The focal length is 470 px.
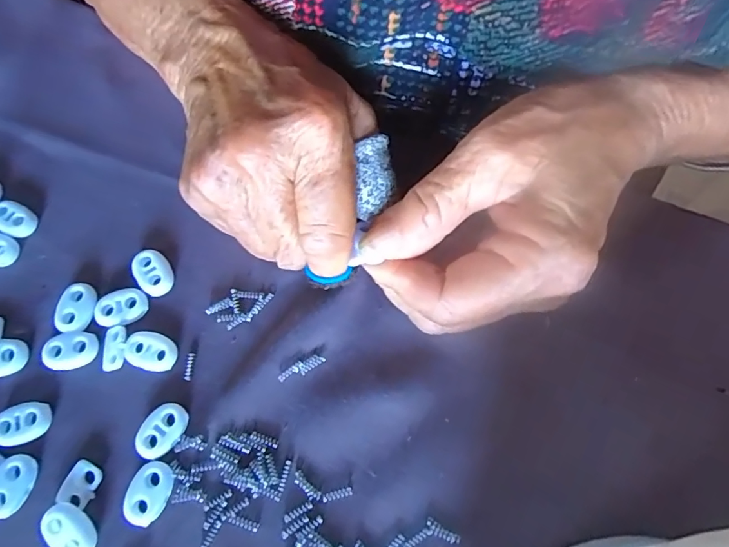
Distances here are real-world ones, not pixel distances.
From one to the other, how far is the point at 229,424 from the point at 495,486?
0.349 feet

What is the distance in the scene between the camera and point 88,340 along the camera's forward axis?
189 mm

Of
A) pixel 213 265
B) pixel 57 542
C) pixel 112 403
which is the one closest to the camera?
pixel 57 542

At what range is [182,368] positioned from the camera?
192mm

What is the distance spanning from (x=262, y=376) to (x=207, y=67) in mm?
128

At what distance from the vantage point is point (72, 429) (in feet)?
0.596

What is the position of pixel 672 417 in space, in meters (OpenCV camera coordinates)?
(0.124, 0.058, 0.201)

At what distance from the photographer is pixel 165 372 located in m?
0.190

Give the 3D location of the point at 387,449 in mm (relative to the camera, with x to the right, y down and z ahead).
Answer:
(9, 70, 188)

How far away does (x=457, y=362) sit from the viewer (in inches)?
7.84

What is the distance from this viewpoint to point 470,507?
0.182 meters

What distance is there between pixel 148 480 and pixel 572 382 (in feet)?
0.574

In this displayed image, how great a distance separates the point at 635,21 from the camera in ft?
0.524

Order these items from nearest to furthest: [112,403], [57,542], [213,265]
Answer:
1. [57,542]
2. [112,403]
3. [213,265]

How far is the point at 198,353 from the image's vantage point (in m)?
0.196

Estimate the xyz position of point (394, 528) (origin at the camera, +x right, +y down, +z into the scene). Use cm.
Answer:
(1.1, 9.7, 17.8)

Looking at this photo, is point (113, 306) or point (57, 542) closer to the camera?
point (57, 542)

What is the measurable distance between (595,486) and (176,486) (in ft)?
0.529

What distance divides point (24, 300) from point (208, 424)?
0.104 m

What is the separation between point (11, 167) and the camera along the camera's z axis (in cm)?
21.8

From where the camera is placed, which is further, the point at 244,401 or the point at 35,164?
the point at 35,164

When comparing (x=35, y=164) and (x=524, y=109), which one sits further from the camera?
(x=35, y=164)

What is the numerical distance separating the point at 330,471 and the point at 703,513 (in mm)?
140
